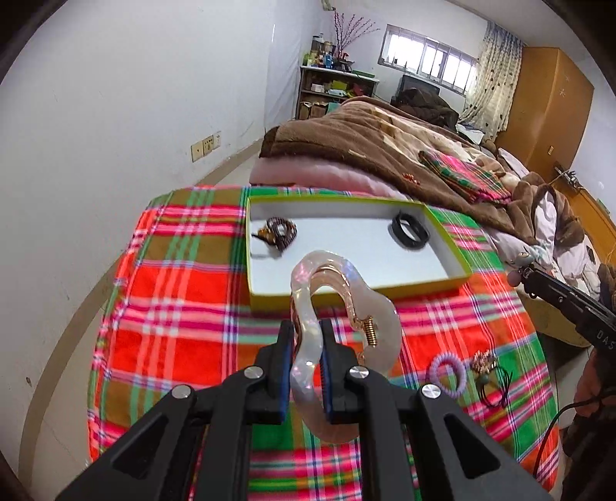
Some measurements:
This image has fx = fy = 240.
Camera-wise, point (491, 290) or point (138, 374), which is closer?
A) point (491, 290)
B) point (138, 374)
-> B) point (138, 374)
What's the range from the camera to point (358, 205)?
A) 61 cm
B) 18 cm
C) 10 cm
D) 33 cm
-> D) 33 cm
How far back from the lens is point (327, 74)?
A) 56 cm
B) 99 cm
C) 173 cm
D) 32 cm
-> C) 173 cm
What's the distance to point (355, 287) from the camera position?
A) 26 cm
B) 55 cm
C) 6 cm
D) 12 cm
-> D) 12 cm
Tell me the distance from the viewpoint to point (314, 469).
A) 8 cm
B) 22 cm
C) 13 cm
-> C) 13 cm
